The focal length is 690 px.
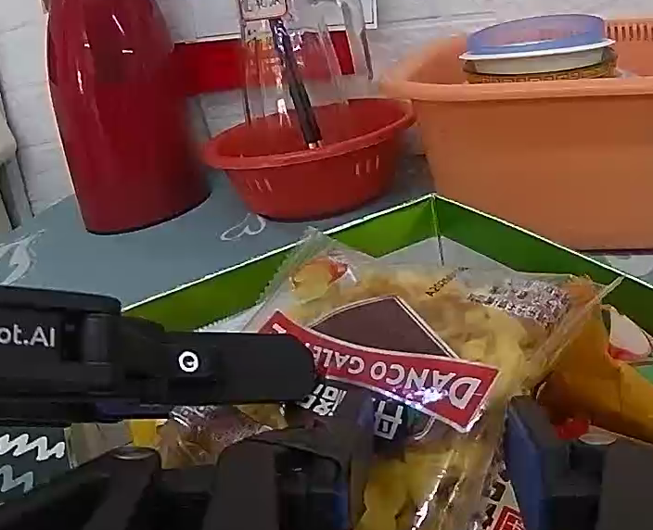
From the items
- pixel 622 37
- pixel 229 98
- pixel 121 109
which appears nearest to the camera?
pixel 622 37

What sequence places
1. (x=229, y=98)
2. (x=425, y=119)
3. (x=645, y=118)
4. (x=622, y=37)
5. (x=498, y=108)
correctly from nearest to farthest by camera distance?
(x=645, y=118) < (x=498, y=108) < (x=425, y=119) < (x=622, y=37) < (x=229, y=98)

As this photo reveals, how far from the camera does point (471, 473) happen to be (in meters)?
0.14

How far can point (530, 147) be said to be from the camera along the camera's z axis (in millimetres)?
372

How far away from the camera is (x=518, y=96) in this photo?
1.130 ft

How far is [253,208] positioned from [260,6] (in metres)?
0.17

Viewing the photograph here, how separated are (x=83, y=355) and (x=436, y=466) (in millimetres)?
73

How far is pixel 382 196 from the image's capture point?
0.57m

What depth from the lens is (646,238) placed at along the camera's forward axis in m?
0.38

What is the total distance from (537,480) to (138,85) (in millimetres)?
584

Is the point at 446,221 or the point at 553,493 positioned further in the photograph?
the point at 446,221

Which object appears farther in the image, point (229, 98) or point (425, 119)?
point (229, 98)

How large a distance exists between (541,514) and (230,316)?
252 millimetres

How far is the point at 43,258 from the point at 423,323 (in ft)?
1.80

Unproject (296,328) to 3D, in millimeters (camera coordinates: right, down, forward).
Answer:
(-8, 16, 170)

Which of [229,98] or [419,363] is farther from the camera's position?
[229,98]

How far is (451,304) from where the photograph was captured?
158mm

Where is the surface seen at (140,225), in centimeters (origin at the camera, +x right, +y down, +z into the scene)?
(-17.6, -3.6, 63.7)

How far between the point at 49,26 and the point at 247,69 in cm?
20.3

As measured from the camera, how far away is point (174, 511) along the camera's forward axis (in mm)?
88

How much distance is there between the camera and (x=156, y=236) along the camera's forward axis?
60.4 cm

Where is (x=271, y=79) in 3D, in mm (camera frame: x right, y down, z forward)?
(-52, -163, 599)

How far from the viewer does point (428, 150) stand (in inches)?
16.86
